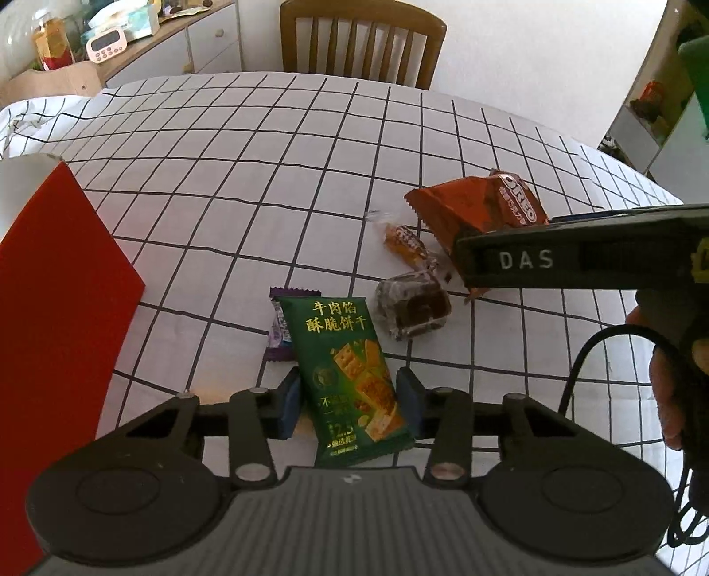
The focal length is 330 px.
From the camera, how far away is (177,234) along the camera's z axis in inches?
8.26

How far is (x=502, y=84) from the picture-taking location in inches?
31.17

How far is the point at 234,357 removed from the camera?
0.562 feet

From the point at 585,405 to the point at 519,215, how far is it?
132mm

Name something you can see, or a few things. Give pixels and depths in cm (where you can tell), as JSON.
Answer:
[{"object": "dark wrapped cake", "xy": [411, 305], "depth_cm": 16.9}, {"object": "green biscuit packet", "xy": [349, 377], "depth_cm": 14.9}, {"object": "Oreo bag", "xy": [479, 208], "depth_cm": 18.3}, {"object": "purple wrapper", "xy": [278, 328]}, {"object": "orange candy", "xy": [406, 239], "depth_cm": 20.3}, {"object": "red box", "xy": [53, 283]}]

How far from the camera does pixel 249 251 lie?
207 millimetres

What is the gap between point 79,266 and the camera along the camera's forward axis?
12.2 cm

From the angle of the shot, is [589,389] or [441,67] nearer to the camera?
[589,389]

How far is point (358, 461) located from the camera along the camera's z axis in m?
0.138

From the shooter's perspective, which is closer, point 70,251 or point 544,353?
point 70,251

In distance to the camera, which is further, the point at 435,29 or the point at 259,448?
the point at 435,29

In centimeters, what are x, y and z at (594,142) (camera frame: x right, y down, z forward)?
(89.5, -55.7, 87.3)

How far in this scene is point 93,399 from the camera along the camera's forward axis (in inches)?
5.44

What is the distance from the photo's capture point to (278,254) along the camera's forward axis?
0.680ft

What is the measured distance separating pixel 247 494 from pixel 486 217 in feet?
0.604

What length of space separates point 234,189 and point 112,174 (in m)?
0.142

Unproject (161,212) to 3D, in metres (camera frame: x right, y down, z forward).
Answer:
(-0.145, -0.064, 0.220)

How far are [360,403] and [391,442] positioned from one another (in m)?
0.026
